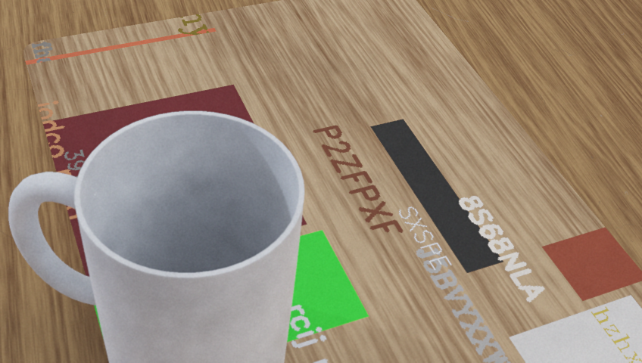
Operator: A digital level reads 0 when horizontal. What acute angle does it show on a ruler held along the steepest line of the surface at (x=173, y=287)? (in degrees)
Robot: 90
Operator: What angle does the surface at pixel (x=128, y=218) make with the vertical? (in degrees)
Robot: 1
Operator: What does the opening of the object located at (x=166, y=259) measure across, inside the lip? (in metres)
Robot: 0.068
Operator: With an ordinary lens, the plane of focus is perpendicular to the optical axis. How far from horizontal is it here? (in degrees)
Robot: 44
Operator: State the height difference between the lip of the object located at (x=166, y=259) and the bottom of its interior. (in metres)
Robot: 0.093
